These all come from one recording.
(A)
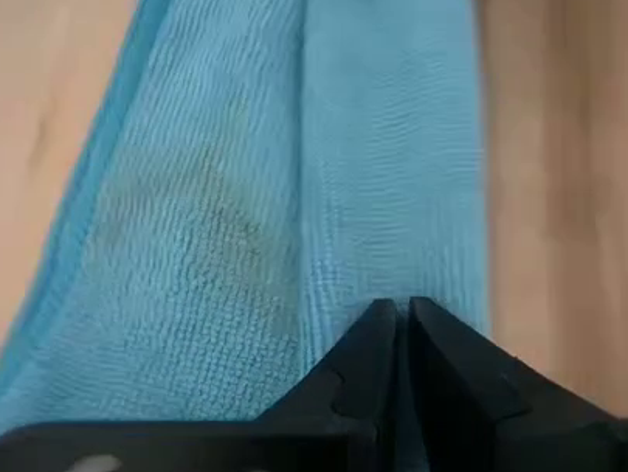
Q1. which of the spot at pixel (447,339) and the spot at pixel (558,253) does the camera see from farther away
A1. When the spot at pixel (447,339) and the spot at pixel (558,253) are compared by camera distance, the farther is the spot at pixel (558,253).

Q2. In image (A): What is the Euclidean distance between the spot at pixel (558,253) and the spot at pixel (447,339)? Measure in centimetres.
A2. The spot at pixel (558,253) and the spot at pixel (447,339) sit about 5.6 centimetres from each other.

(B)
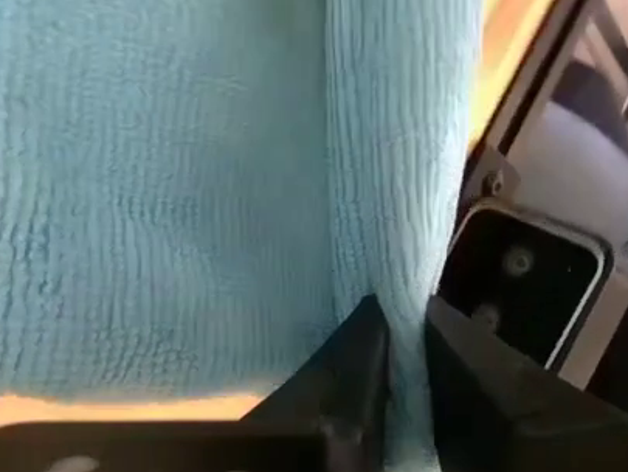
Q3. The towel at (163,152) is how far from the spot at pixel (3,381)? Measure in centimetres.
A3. The distance of the spot at pixel (3,381) from the towel at (163,152) is about 5.2 centimetres.

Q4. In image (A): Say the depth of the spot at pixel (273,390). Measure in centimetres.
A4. The camera sees the spot at pixel (273,390) at a depth of 11.1 centimetres.

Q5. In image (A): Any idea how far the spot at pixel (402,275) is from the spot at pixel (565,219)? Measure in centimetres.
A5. A straight line from the spot at pixel (402,275) to the spot at pixel (565,219) would be 4.8 centimetres long.

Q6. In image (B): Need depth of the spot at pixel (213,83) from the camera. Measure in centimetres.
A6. The spot at pixel (213,83) has a depth from the camera of 11.1 centimetres.

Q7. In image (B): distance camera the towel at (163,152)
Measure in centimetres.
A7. Relative to the camera, the towel at (163,152) sits at a depth of 10.7 centimetres.

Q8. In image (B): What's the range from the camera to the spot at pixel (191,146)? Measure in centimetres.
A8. In camera coordinates, the spot at pixel (191,146) has a depth of 11.0 centimetres.

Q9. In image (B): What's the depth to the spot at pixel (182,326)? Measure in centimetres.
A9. The z-distance from the camera to the spot at pixel (182,326) is 10.8 centimetres.

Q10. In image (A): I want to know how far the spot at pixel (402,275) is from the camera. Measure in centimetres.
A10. The spot at pixel (402,275) has a depth from the camera of 10.9 centimetres.

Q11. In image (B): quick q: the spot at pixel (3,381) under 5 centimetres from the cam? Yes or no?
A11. No

